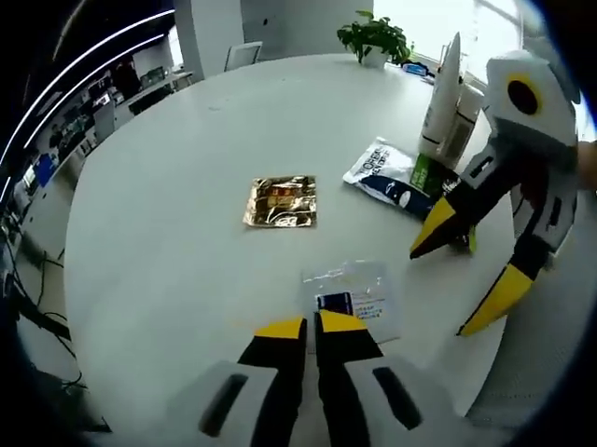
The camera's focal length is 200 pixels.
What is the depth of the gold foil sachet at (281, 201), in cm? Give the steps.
Physical size ≈ 6.4 cm
Edges: (248, 201), (315, 201)
Apparent size = 315 − 248 = 67 px
Depth = focal length × physical size / apparent size = 200 × 6.4 / 67 = 19.1 cm
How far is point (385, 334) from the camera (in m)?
0.110
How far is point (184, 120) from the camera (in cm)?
33.9
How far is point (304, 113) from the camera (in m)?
0.300
